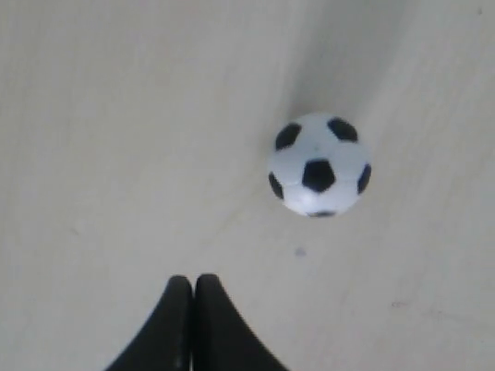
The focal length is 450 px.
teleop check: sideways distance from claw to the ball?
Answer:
right 3.8 centimetres
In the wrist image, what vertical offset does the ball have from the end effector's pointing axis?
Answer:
up 2.9 centimetres
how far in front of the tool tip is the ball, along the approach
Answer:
3.2 centimetres
